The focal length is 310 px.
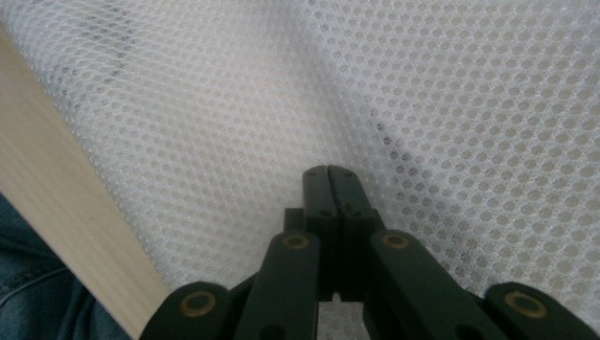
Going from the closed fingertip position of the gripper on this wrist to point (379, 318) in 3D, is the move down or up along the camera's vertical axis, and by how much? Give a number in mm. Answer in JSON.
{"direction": "down", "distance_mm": 26}

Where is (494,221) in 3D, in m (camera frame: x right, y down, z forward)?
(0.059, 0.016, 0.093)

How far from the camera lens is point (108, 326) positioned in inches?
7.41

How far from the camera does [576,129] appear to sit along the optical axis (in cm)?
9.0

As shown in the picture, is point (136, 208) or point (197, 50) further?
point (197, 50)

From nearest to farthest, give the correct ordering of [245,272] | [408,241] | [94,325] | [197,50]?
1. [408,241]
2. [245,272]
3. [197,50]
4. [94,325]

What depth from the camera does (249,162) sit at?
11.1 cm

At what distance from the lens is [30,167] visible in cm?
13.3

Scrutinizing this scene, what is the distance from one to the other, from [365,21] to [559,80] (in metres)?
0.067

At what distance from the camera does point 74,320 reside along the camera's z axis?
19.7 centimetres

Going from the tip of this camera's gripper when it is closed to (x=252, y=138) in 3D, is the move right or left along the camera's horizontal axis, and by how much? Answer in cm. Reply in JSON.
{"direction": "left", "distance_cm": 2.6}

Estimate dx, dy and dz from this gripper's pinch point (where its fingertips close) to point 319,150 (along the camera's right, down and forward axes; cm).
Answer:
(-0.2, -1.4, 0.3)

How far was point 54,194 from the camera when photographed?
130mm

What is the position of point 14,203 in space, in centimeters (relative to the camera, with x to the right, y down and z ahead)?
(-12.4, 1.5, 13.3)

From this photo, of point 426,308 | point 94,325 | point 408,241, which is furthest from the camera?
point 94,325

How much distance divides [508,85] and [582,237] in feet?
0.162

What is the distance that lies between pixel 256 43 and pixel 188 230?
0.077m

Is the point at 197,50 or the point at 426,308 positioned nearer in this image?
the point at 426,308

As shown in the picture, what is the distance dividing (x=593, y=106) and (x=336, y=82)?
0.079 meters

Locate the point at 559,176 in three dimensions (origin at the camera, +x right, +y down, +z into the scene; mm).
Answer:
(77, 2, 90)

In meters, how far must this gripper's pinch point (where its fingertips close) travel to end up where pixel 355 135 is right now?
0.023

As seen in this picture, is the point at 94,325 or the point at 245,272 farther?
the point at 94,325

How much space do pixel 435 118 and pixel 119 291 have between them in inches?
5.43

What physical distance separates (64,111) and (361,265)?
0.114 m

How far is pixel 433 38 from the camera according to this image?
0.360ft

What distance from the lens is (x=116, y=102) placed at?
0.110 meters

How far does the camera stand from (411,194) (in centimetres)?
10.4
